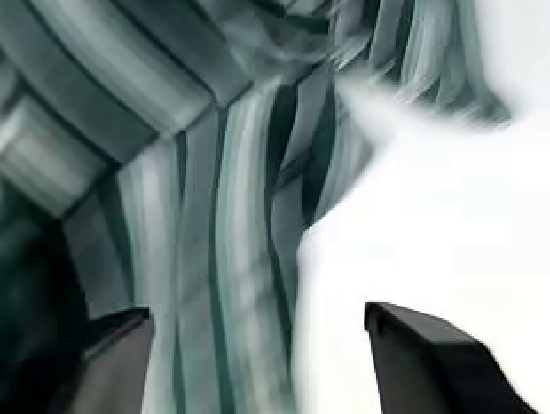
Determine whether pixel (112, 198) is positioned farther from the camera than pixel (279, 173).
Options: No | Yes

No

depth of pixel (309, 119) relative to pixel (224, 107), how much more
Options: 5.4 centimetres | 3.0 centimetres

3.0 centimetres

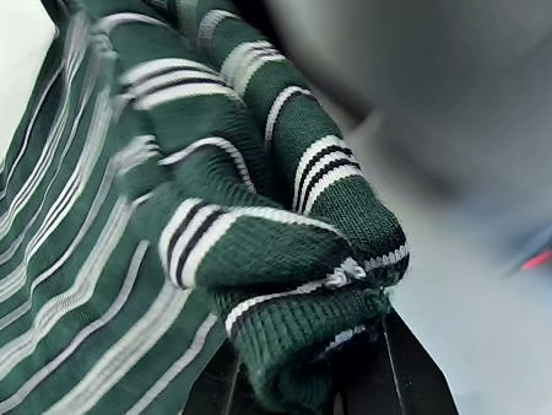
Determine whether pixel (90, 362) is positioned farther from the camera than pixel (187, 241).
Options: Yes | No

Yes

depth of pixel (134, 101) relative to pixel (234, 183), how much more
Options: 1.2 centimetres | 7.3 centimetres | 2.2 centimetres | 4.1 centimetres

2.2 centimetres

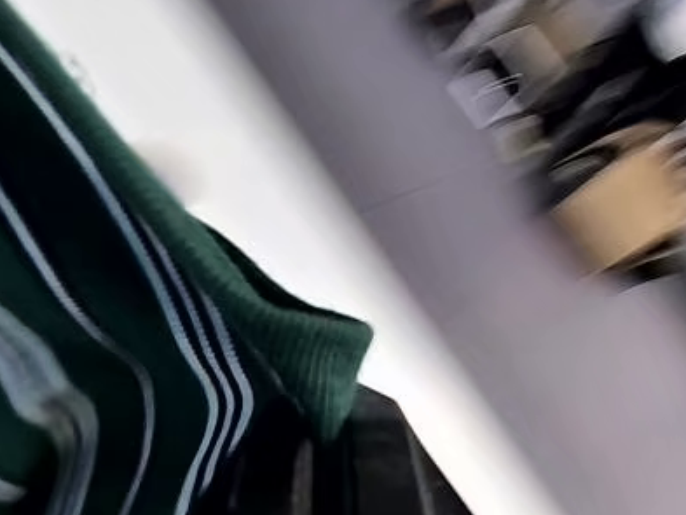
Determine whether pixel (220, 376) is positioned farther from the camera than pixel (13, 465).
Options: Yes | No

No

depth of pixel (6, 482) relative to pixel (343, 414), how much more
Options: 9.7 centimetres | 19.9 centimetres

9.7 centimetres

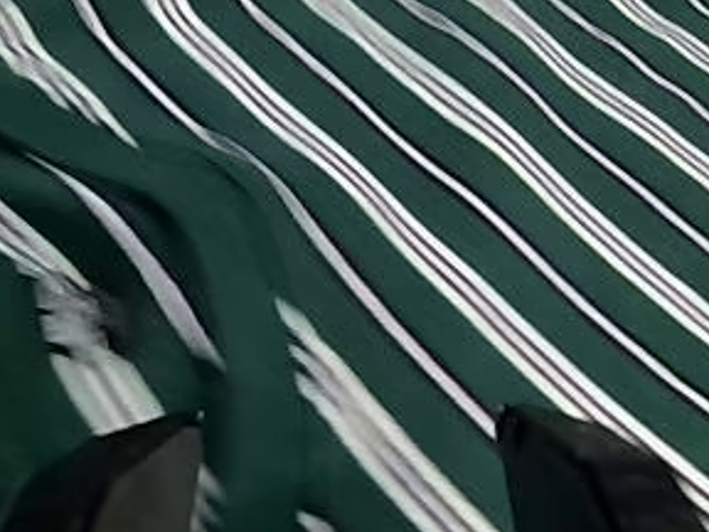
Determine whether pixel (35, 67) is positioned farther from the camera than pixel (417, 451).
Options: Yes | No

Yes

